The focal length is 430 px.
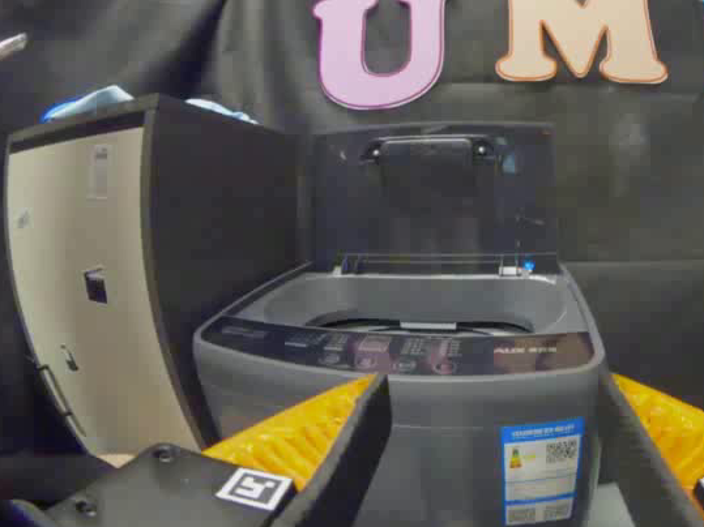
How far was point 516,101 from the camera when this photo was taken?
652 millimetres

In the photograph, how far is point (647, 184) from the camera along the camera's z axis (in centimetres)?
60.7

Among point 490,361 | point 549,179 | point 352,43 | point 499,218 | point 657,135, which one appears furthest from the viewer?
point 352,43

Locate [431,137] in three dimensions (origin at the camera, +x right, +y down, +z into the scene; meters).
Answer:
(0.099, -0.189, 0.533)

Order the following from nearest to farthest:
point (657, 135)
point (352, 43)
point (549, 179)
point (549, 179)
point (657, 135)
point (352, 43)

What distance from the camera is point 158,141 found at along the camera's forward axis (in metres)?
0.35

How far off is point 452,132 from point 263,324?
0.36 meters

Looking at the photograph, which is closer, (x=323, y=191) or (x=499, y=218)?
(x=499, y=218)

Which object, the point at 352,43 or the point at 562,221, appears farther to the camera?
the point at 352,43

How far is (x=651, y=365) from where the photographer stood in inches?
26.39

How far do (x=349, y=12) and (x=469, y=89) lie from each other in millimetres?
326

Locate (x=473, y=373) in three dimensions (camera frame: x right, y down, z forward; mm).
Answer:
(87, 98, 310)

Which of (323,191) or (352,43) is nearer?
(323,191)

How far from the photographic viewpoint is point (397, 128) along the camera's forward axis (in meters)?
0.56

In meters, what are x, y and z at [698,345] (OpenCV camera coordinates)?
(0.655, 0.216, 0.630)

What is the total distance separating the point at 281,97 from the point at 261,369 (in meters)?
0.71

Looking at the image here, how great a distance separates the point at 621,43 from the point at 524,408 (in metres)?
0.72

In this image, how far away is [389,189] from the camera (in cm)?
57.9

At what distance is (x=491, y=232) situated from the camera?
54.3cm

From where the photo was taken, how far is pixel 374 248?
23.86 inches

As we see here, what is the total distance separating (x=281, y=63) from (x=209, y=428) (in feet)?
2.61

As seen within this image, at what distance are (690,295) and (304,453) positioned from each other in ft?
2.67

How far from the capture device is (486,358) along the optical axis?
0.33 m
